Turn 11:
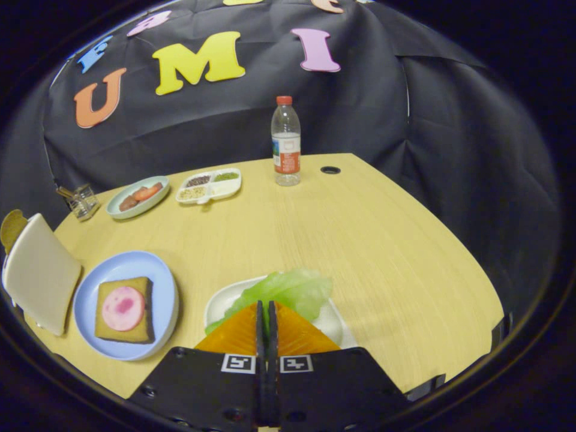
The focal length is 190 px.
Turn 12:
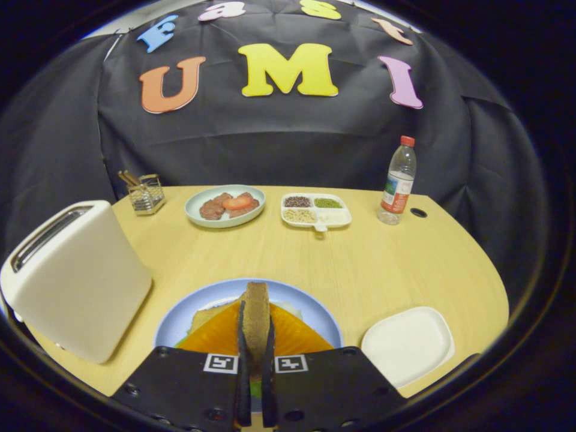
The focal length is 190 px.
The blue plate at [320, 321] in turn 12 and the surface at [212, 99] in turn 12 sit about seventy-nine centimetres from each other.
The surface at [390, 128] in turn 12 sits sixty centimetres from the camera.
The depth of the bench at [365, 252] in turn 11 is twenty-six centimetres.
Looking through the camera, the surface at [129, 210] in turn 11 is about thirty-four centimetres away.
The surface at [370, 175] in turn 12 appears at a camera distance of seventy-one centimetres.
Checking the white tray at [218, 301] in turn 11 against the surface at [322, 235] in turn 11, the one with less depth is the white tray at [218, 301] in turn 11.
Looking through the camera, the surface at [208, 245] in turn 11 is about twenty-nine centimetres away.
